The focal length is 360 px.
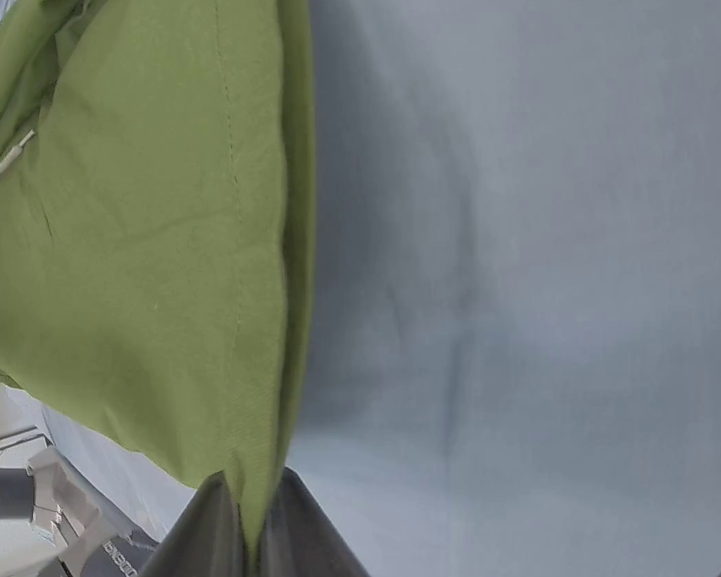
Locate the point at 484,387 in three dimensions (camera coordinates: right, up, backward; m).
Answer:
(0.028, -0.022, -0.081)

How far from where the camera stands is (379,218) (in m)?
0.088

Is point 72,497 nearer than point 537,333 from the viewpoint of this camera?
No

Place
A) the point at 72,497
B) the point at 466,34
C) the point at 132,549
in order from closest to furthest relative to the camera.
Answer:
the point at 466,34 < the point at 132,549 < the point at 72,497

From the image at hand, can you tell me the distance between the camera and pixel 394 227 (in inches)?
3.42

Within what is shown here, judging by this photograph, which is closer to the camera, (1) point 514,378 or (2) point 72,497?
(1) point 514,378

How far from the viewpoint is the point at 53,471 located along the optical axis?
1.083 ft

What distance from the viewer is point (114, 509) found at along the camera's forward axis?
10.13 inches

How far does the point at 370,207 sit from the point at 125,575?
31.4 centimetres

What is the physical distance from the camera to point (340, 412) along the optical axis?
4.08 inches

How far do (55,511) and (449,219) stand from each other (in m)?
0.558

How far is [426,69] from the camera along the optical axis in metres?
0.076

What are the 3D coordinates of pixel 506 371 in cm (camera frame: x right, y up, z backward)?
(3.2, -1.7, -7.8)

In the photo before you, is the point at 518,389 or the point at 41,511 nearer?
the point at 518,389

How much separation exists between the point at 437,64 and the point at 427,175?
2.5cm

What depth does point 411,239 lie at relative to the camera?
0.280 feet

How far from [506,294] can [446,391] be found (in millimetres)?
27

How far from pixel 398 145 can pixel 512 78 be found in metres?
0.029

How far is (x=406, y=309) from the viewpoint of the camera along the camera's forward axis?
0.290 ft

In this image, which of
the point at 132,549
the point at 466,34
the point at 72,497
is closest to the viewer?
the point at 466,34

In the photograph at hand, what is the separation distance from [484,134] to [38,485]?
23.75 inches

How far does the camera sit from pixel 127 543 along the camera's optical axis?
8.55 inches

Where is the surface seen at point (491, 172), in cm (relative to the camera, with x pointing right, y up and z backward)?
(2.8, 2.3, -7.4)
